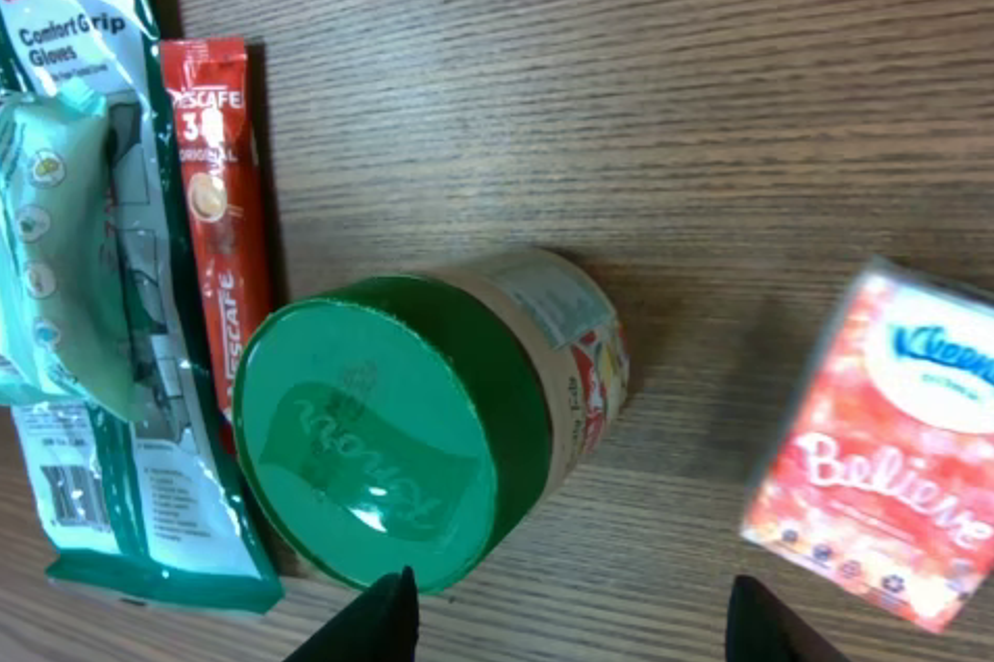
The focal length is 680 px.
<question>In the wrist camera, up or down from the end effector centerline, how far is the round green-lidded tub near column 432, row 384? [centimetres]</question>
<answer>Up by 1.6 centimeters</answer>
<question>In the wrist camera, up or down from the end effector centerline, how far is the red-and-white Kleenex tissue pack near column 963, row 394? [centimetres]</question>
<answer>Up by 0.6 centimeters</answer>
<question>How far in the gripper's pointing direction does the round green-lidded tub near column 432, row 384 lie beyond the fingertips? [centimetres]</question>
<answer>Approx. 3.8 centimeters</answer>
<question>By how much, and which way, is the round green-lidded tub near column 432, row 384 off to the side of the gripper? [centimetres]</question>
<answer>Left by 2.5 centimeters</answer>
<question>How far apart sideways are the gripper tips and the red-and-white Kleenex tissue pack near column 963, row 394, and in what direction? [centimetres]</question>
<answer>Right by 8.2 centimeters</answer>
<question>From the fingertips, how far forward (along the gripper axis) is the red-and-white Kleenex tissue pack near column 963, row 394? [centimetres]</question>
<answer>Approx. 5.4 centimeters</answer>
